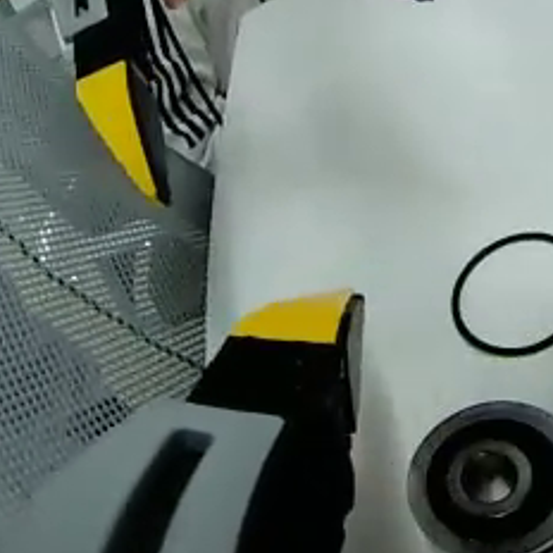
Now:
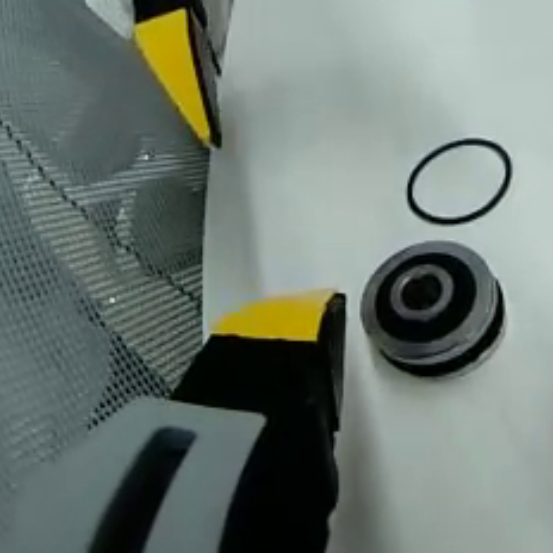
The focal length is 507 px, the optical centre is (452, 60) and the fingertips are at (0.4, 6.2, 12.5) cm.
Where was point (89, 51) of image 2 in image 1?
[60, 109]
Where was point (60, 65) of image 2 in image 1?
[26, 130]
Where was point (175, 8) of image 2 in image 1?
[113, 61]
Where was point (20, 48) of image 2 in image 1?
out of view
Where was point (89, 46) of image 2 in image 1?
[60, 103]
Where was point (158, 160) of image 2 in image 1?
[134, 226]
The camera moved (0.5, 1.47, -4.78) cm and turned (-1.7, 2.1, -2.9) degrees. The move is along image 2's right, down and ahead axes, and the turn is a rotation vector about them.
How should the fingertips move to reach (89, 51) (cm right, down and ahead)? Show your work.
Match in image 1: (60, 109)
Lens distortion: too large to triangulate
Depth by eye ≈ 24.3 cm
Right of the camera ≈ -21.4 cm
Down from the camera ≈ -0.5 cm
From the fingertips = (right, down, depth) − fingertips = (-21.4, -0.5, 24.3) − (0.4, 6.2, 12.5) = (-21.8, -6.7, 11.8) cm
Between the fingers? no
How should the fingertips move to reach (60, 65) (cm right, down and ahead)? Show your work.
Match in image 1: (26, 130)
Lens distortion: too large to triangulate
Depth by eye ≈ 21.6 cm
Right of the camera ≈ -21.3 cm
Down from the camera ≈ 0.3 cm
From the fingertips = (right, down, depth) − fingertips = (-21.3, 0.3, 21.6) − (0.4, 6.2, 12.5) = (-21.7, -5.9, 9.1) cm
Between the fingers? no
